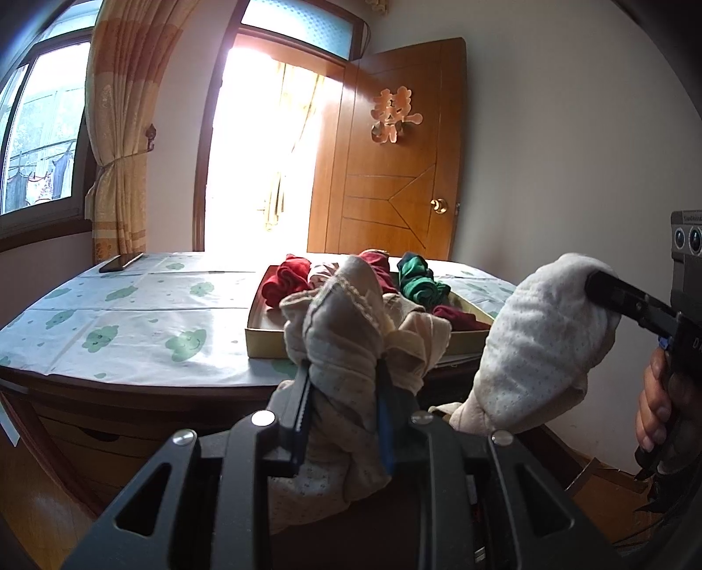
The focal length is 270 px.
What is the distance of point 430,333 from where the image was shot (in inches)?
4.85

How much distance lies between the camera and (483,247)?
3.480ft

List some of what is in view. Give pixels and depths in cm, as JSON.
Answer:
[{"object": "table", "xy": [132, 316], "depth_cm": 28.3}, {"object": "beige dotted underwear", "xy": [347, 333], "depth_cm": 9.5}]

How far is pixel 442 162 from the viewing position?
41.85 inches

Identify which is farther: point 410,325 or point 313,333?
point 410,325

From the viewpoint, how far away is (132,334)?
0.791 ft

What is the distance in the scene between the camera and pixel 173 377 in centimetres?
19.1

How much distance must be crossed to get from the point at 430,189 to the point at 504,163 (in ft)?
1.24

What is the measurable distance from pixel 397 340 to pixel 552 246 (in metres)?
1.06

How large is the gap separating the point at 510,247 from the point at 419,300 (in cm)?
82.9

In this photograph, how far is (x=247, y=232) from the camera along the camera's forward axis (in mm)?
2518

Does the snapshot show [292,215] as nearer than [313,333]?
No

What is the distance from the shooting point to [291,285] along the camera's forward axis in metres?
0.36

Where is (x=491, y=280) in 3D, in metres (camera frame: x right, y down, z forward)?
(0.468, -0.063, 0.775)

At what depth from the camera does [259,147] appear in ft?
7.43

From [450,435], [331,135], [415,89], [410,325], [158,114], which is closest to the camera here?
[450,435]

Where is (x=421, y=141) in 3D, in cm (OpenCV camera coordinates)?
(36.6, -76.2, 109.9)

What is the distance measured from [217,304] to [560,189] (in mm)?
1148
